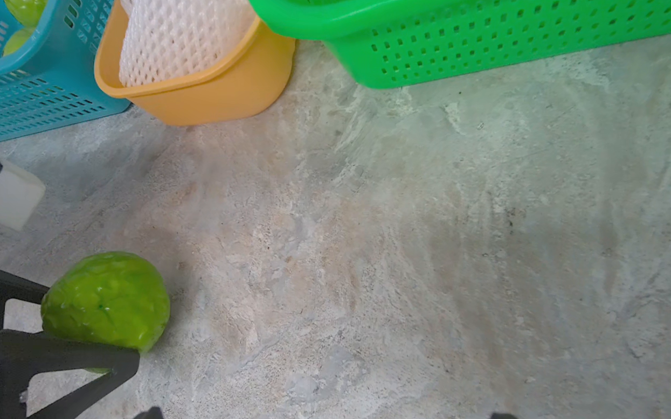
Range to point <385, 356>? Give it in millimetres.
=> 209mm
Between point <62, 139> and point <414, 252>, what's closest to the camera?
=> point <414, 252>
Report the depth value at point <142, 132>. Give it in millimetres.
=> 354mm
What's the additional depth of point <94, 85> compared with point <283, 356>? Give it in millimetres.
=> 96mm
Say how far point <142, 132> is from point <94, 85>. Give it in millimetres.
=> 53mm
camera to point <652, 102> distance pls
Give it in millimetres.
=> 206mm
